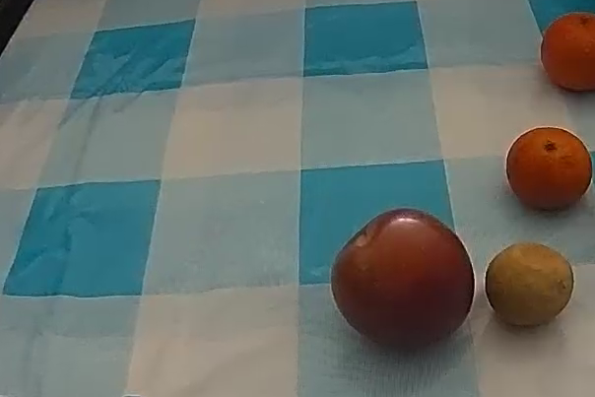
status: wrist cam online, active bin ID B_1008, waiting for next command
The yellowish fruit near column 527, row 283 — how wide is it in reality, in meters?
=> 0.028 m
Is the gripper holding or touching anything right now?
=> No gripper visible, nothing seen held
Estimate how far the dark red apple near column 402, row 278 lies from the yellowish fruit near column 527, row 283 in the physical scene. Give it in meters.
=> 0.041 m
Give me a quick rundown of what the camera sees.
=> Four round fruits sit toward the right side of a blue and white checked cloth. There's a large dark red one, a smaller dull yellow one next to it, and two orange ones further up. The left side of the cloth is clear.
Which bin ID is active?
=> B_1008
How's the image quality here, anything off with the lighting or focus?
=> It's rather dim and a bit soft, but everything is still easy to make out.
